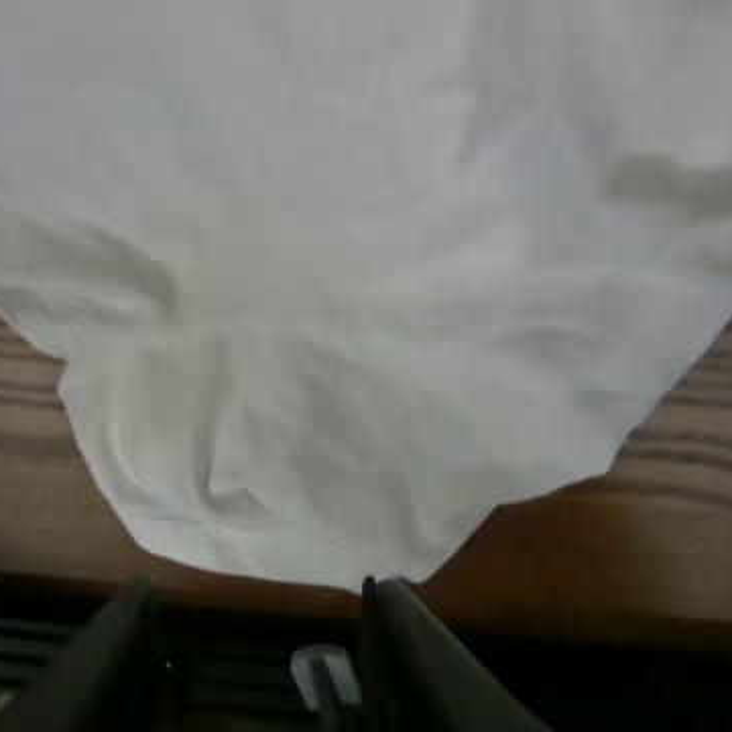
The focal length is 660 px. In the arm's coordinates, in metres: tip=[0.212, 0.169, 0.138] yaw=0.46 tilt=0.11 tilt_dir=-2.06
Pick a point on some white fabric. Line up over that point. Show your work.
White fabric: pixel (369, 224)
Spot straight below the gripper: (316, 261)
Offset right in the image ~ 0.017 m
Offset up in the image ~ 0.013 m
Image right, in the arm's axes = (cos(yaw), sin(yaw)) = (cos(0.46), sin(0.46)) = (0.896, 0.444)
Image up, in the arm's axes = (-sin(yaw), cos(yaw)) = (-0.444, 0.896)
Move = offset right * image right + offset up * image up = 0.017 * (0.896, 0.444) + 0.013 * (-0.444, 0.896) = (0.009, 0.019) m
Goal = tip + move = (0.212, 0.169) + (0.009, 0.019) = (0.221, 0.188) m
Distance to move = sqrt(0.009**2 + 0.019**2) = 0.021 m
Lined up to begin with (within 0.02 m)? 0.021 >= 0.02, so no
